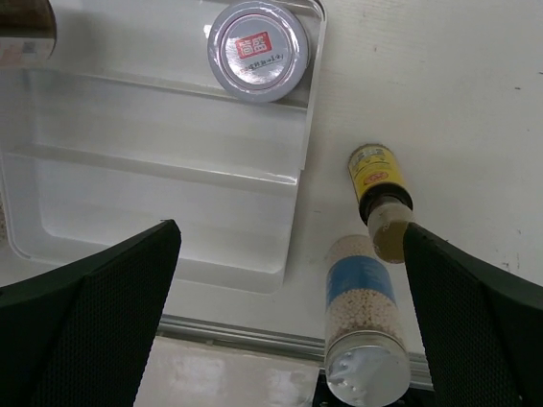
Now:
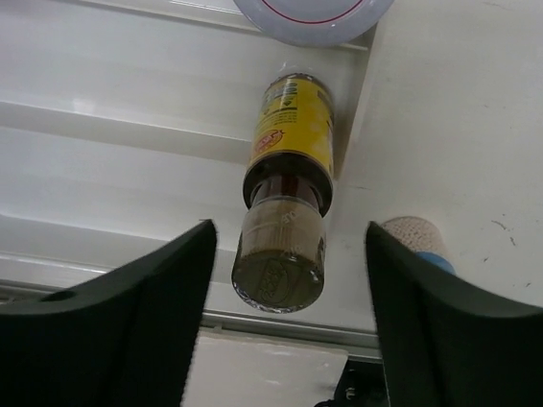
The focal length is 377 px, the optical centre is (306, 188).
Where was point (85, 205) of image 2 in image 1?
[113, 227]
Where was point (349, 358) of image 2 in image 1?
[320, 371]
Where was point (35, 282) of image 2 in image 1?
hidden
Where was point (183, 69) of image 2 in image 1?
[192, 126]
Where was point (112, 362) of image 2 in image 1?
on the gripper
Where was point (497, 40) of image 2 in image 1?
[399, 104]
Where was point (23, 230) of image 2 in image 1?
[65, 246]
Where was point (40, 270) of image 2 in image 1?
hidden
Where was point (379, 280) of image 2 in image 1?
on the gripper
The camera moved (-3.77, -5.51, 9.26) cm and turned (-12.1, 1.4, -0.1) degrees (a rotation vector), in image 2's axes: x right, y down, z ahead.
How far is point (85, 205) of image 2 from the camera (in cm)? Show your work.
In image 1: (113, 227)
Lens distortion: small
Corrected for the turn = (113, 227) rotated by (12.1, -1.4, 0.1) degrees = (101, 147)
Parallax in y = 147 - 205 = -58 px
Pixels from centre = 147 - 188 = -41 px
Depth = (focal length × move down - pixels from centre × move ahead) / parallax = (377 × (-5.51) - (-41) × 9.26) / (-58) = (-2077.27 - (-379.66)) / (-58) = -1697.61 / (-58) = 29.3 cm
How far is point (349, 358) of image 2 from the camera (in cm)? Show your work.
In image 1: (320, 371)
Lens distortion: small
Corrected for the turn = (320, 371) rotated by (12.1, -1.4, 0.1) degrees = (310, 280)
Parallax in y = 280 - 358 = -78 px
Pixels from centre = 280 - 188 = 92 px
Depth = (focal length × move down - pixels from centre × move ahead) / parallax = (377 × (-5.51) - 92 × 9.26) / (-78) = (-2077.27 - 851.92) / (-78) = -2929.19 / (-78) = 37.6 cm
